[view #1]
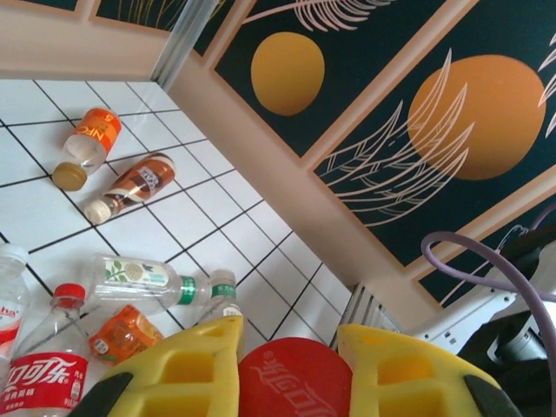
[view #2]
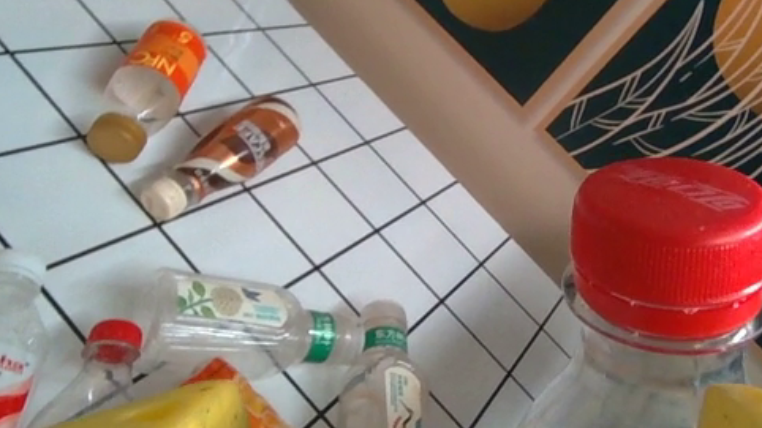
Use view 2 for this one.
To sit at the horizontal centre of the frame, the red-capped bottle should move left.
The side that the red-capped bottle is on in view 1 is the left.
